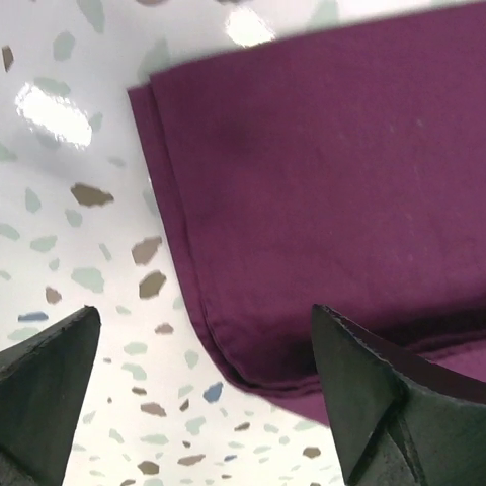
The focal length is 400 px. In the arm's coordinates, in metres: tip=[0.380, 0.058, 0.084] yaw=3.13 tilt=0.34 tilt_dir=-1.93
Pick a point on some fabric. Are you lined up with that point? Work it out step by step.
Fabric: pixel (352, 169)
Where the gripper would land: (194, 231)
Gap right in the image ≈ 0.081 m
Gap up in the image ≈ 0.030 m
Image right, in the arm's axes = (cos(yaw), sin(yaw)) = (cos(3.13), sin(3.13)) = (-1.000, 0.012)
Image up, in the arm's axes = (-sin(yaw), cos(yaw)) = (-0.012, -1.000)
Move = gap right · image right + gap up · image up = 0.081 · (-1.000, 0.012) + 0.030 · (-0.012, -1.000) = (-0.081, -0.029) m
Goal = tip + move = (0.380, 0.058) + (-0.081, -0.029) = (0.299, 0.029) m
Length of the move = √((-0.081)² + (-0.029)²) = 0.086 m
Lined up (within 0.02 m)? 0.086 ≥ 0.02, so no
